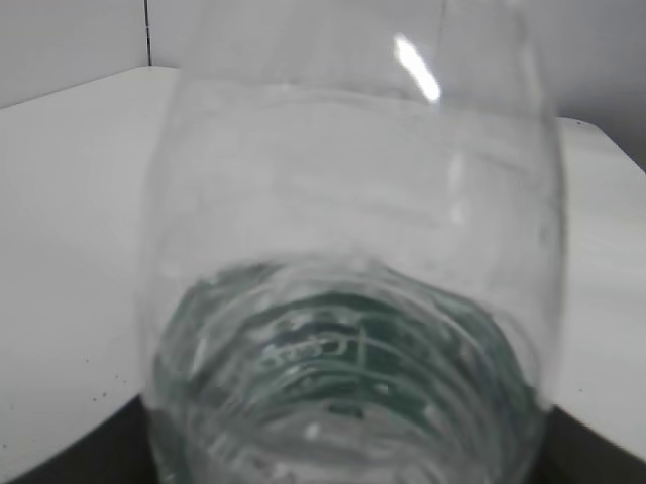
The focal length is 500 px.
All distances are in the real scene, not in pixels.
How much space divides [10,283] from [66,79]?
349mm

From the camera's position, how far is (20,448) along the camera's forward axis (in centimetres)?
16.5

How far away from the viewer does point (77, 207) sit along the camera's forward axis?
1.008ft

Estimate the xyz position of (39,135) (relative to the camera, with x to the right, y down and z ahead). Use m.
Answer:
(-0.227, -0.072, 0.401)

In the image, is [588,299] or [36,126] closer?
[588,299]

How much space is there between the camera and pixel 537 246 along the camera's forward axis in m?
0.312

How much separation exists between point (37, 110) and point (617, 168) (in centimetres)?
51.7

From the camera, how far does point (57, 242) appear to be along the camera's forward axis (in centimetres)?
27.3

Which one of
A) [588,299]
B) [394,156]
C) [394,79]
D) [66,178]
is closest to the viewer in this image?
[588,299]

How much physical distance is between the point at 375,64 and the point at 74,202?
12.04 inches

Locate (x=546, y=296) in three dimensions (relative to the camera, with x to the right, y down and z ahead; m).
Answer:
(0.120, 0.038, 0.268)

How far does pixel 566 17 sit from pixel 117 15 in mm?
490

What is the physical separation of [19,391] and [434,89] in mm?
428

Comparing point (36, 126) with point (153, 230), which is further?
point (36, 126)

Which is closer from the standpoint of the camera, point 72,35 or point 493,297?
point 493,297

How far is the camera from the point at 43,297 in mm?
232

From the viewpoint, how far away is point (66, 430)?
0.565 ft

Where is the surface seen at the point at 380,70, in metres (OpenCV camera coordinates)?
(0.056, -0.152, 0.486)

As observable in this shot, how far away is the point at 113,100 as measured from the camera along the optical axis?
0.494 m

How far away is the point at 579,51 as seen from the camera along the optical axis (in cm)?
52.5

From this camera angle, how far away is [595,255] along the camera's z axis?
0.305 meters

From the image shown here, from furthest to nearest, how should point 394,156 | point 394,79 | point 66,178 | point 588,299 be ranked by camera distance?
point 394,79 → point 394,156 → point 66,178 → point 588,299

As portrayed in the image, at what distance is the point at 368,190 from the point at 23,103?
1.111ft
